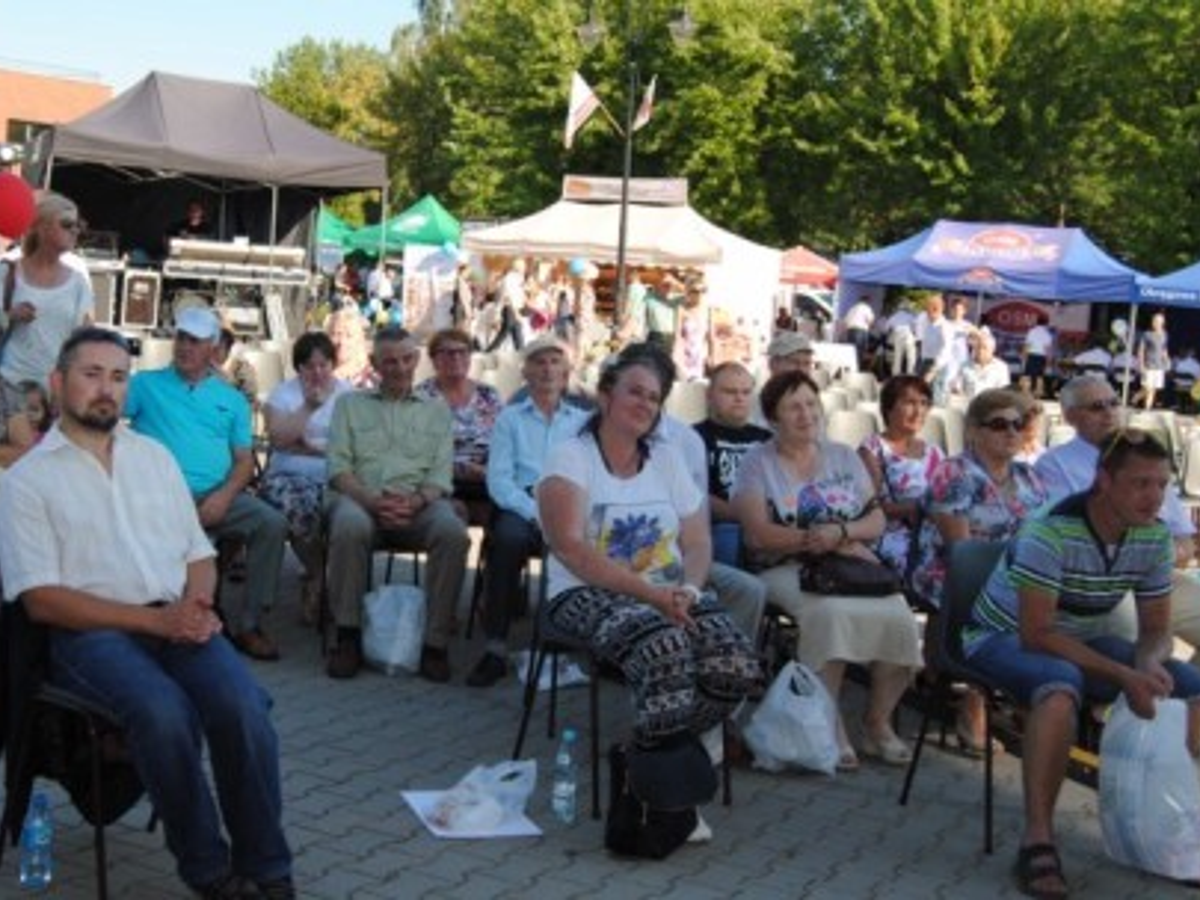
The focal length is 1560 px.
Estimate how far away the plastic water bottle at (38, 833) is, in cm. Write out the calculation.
Endpoints: (36, 791), (36, 891)
Physical size: about 25.2 cm
Apparent size = 891 - 791 = 100 px
Distance from the camera = focal length * physical size / apparent size = 1560 * 25.2 / 100 = 393.1 cm
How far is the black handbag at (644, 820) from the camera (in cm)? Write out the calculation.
Endpoints: (624, 745), (624, 858)
Physical size: about 31.8 cm
Apparent size = 858 - 745 = 113 px
Distance from the camera = focal length * physical size / apparent size = 1560 * 31.8 / 113 = 439.0 cm
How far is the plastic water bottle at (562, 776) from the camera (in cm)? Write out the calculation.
Endpoints: (567, 728), (563, 824)
Physical size: about 28.8 cm
Apparent size = sqrt((567 - 563)^2 + (824 - 728)^2) = 96 px
Distance from the camera = focal length * physical size / apparent size = 1560 * 28.8 / 96 = 468.0 cm
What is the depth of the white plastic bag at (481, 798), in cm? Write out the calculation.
Endpoints: (429, 824), (536, 762)
Physical size: about 36.4 cm
Apparent size = sqrt((536 - 429)^2 + (824 - 762)^2) = 124 px
Distance from the camera = focal length * physical size / apparent size = 1560 * 36.4 / 124 = 457.9 cm
